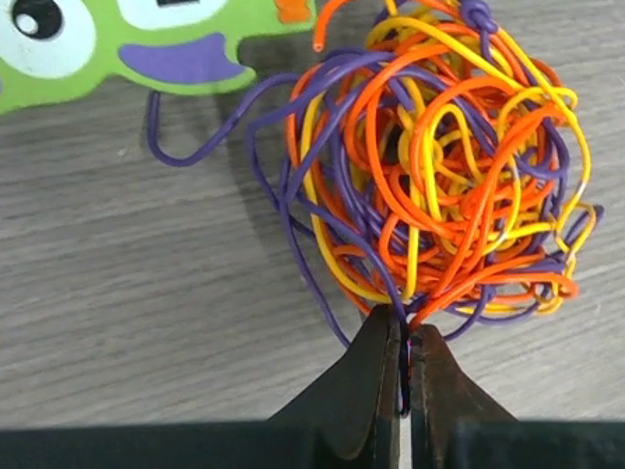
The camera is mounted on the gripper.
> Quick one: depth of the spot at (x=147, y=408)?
16cm.
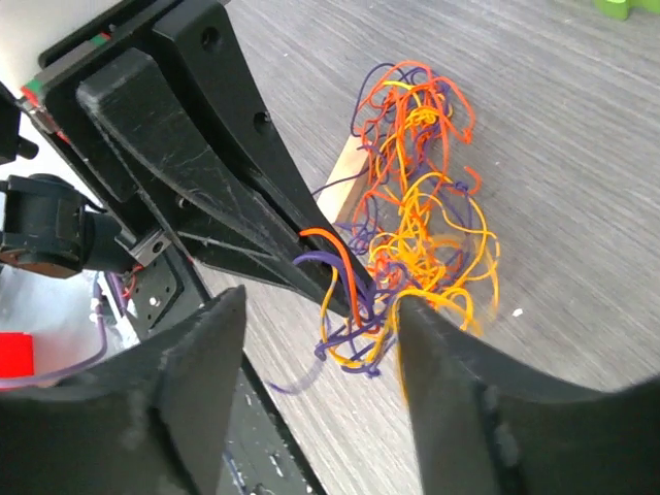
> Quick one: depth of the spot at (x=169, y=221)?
18cm.
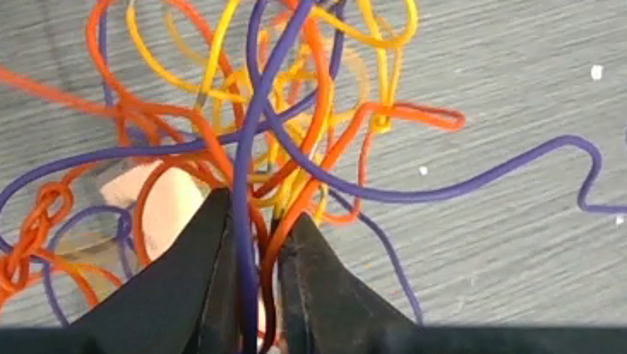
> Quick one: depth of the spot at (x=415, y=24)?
24cm.
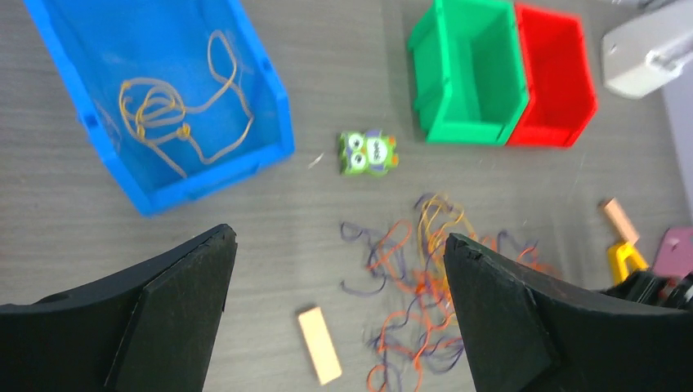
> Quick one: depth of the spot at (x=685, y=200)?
62cm.
